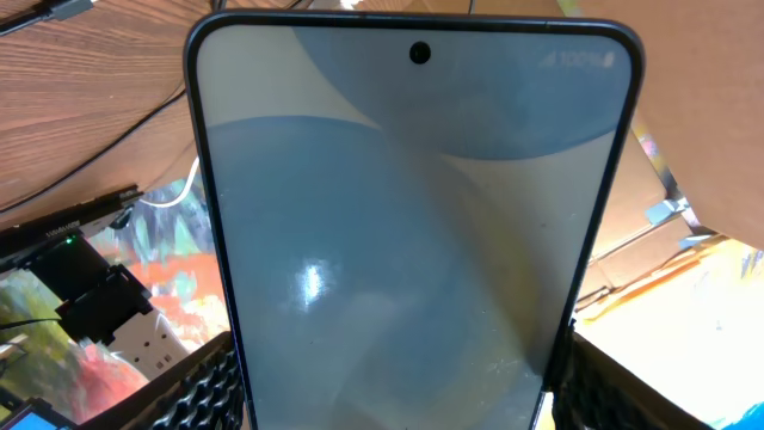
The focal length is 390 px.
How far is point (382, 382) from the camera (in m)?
0.094
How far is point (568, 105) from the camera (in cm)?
6.7
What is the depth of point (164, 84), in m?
0.375
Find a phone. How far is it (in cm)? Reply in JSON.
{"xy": [406, 227], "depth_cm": 7.7}
